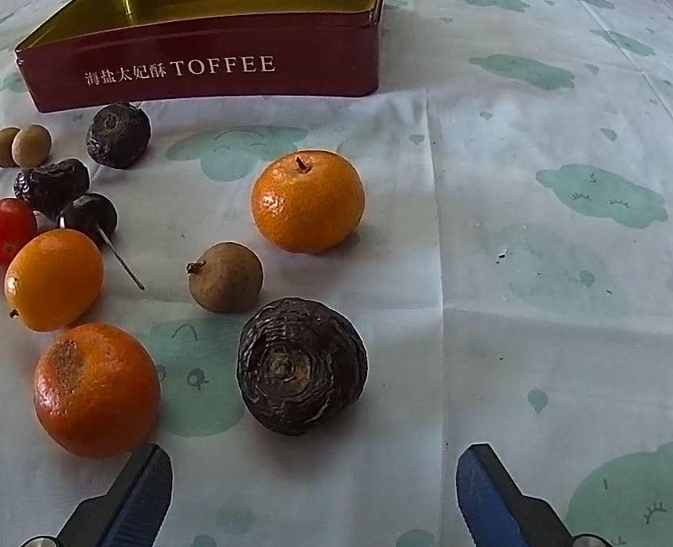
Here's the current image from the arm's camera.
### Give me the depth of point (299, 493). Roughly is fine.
Estimated at 13 centimeters.

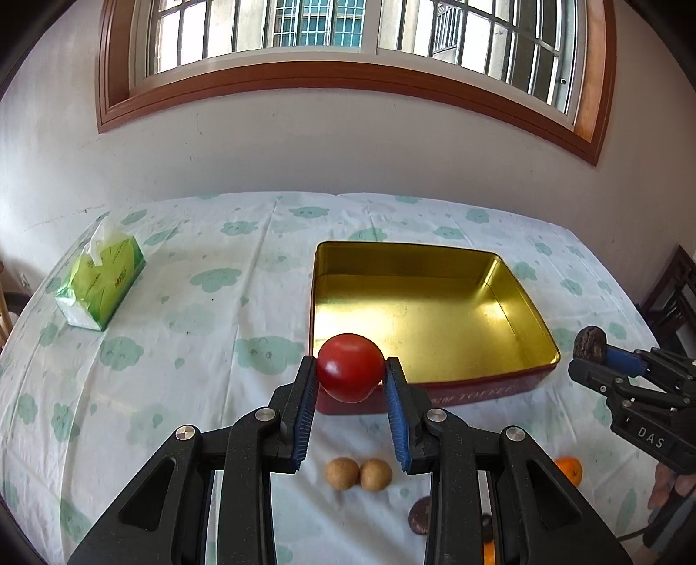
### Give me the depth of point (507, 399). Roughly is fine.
Estimated at 22 centimeters.

